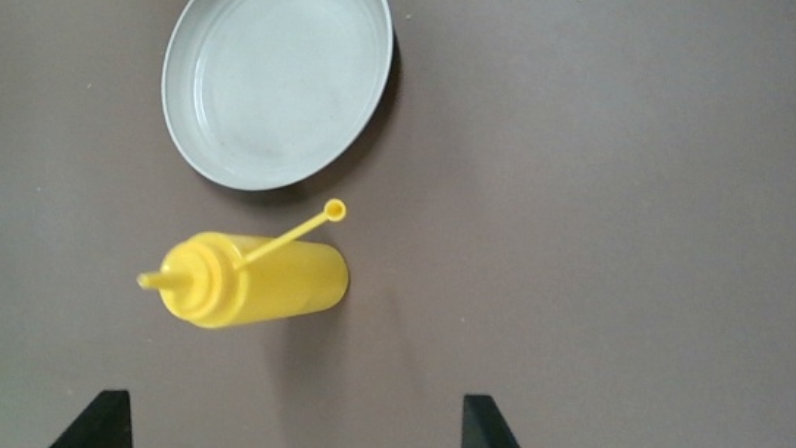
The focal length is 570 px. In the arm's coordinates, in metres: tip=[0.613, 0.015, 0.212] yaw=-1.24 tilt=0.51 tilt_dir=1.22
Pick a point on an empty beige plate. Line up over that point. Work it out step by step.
Empty beige plate: pixel (277, 63)
Where the gripper would land: (455, 353)
Offset right in the image ≈ -0.127 m
Offset up in the image ≈ 0.220 m
Image right, in the arm's axes = (cos(yaw), sin(yaw)) = (cos(-1.24), sin(-1.24)) = (0.325, -0.946)
Image up, in the arm's axes = (-sin(yaw), cos(yaw)) = (0.946, 0.325)
Move = offset right × image right + offset up × image up = -0.127 × (0.325, -0.946) + 0.220 × (0.946, 0.325) = (0.167, 0.192) m
Goal = tip + move = (0.613, 0.015) + (0.167, 0.192) = (0.780, 0.207) m
Length of the move = √(0.167² + 0.192²) = 0.254 m
Lined up before the move (within 0.02 m)? 0.254 ≥ 0.02, so no
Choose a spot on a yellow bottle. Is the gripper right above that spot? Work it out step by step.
Yellow bottle: pixel (249, 280)
Where the gripper would land: (455, 353)
Offset right in the image ≈ -0.078 m
Offset up in the image ≈ 0.044 m
Image right, in the arm's axes = (cos(yaw), sin(yaw)) = (cos(-1.24), sin(-1.24)) = (0.325, -0.946)
Image up, in the arm's axes = (-sin(yaw), cos(yaw)) = (0.946, 0.325)
Move = offset right × image right + offset up × image up = -0.078 × (0.325, -0.946) + 0.044 × (0.946, 0.325) = (0.016, 0.088) m
Goal = tip + move = (0.613, 0.015) + (0.016, 0.088) = (0.629, 0.103) m
Length of the move = √(0.016² + 0.088²) = 0.089 m
Lined up (within 0.02 m)? 0.089 ≥ 0.02, so no
